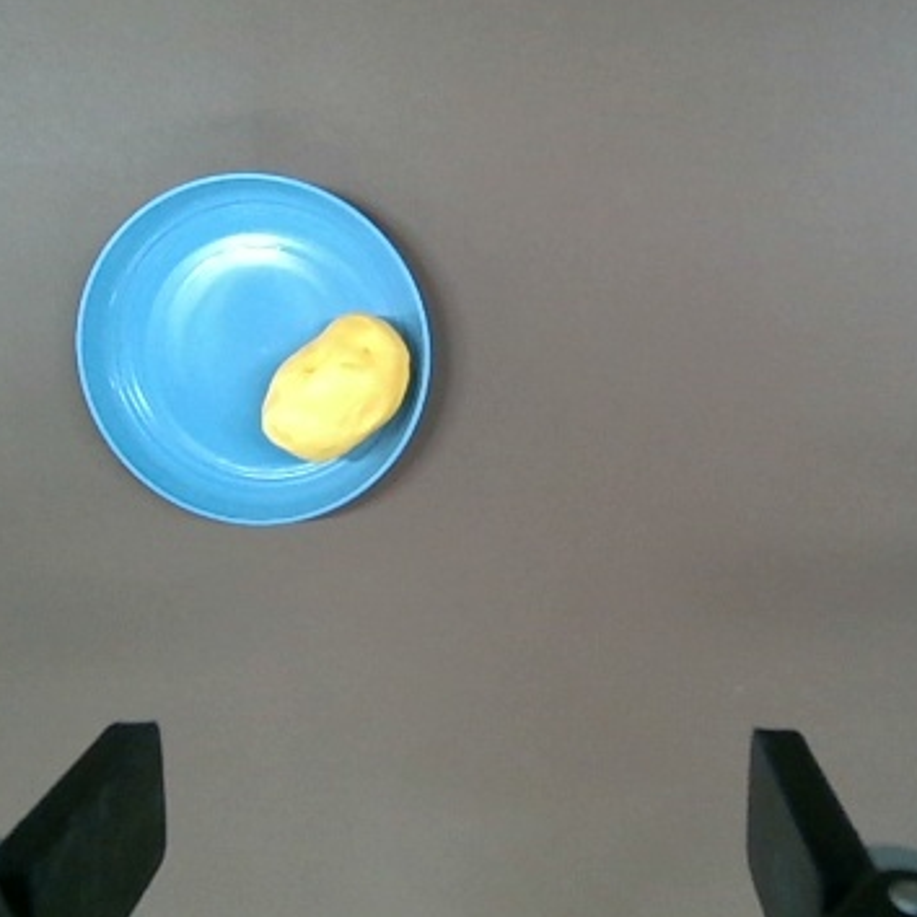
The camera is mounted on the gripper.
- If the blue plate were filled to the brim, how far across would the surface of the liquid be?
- 0.188 m
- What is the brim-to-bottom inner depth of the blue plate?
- 0.017 m
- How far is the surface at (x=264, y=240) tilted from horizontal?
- 8 deg
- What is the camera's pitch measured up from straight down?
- 13 deg
